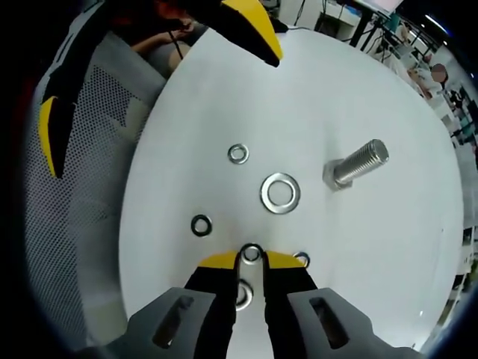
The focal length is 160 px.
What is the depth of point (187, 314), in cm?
4.2
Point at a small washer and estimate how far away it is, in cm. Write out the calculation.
Location: (236, 160)
Endpoints: (238, 143), (238, 164)
Size in pixels = 164 − 143 = 21 px
Physical size ≈ 2.0 cm
Distance = focal length × physical size / size in pixels = 160 × 2.0 / 21 = 15.2 cm
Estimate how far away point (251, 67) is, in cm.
17.8
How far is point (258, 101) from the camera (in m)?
0.16
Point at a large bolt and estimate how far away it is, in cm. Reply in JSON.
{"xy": [370, 156], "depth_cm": 8.0}
